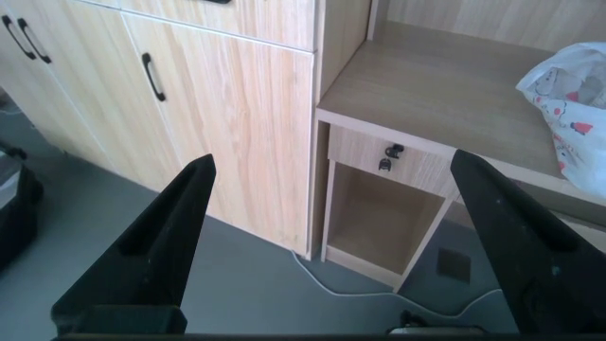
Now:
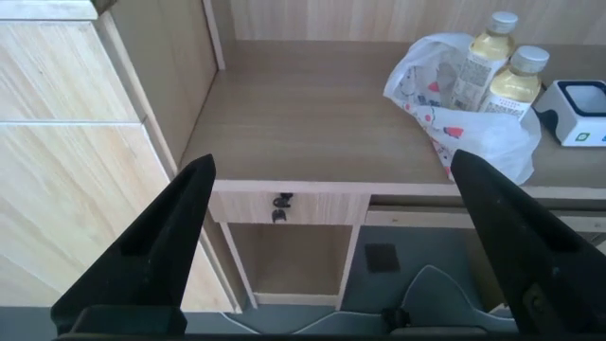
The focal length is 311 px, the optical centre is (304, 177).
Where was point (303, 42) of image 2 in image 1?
[447, 32]
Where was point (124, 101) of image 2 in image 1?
[309, 33]
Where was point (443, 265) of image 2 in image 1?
hidden
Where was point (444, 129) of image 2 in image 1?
[571, 124]
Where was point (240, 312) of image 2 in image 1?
[309, 259]
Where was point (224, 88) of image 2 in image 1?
[367, 54]
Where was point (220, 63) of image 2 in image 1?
[369, 34]
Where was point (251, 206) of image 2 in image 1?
[364, 151]
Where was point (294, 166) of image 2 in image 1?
[414, 125]
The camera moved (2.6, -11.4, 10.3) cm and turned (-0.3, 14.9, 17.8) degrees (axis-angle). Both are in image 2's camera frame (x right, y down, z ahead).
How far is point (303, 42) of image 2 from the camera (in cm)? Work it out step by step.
Same point in image 1: (447, 32)
Lens distortion: small
With the camera's turn undone = (447, 32) rotated by (0.3, -14.9, -17.8) degrees = (312, 16)
Shift in y = 16 - 42 = -26 px
Pixels from centre = 16 - 177 = -161 px
Depth = (focal length * move down - pixels from centre * move ahead) / shift = (311 * (-11.4) - (-161) * 10.3) / (-26) = (-3545.4 - (-1658.3)) / (-26) = -1887.1 / (-26) = 72.6 cm
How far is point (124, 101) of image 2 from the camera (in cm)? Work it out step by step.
Same point in image 1: (309, 33)
Lens distortion: small
With the camera's turn undone = (309, 33) rotated by (0.3, -14.9, -17.8) degrees = (180, 42)
Shift in y = 42 - 101 = -59 px
Pixels from centre = 42 - 177 = -135 px
Depth = (focal length * move down - pixels from centre * move ahead) / shift = (311 * (-11.4) - (-135) * 10.3) / (-59) = (-3545.4 - (-1390.5)) / (-59) = -2154.9 / (-59) = 36.5 cm
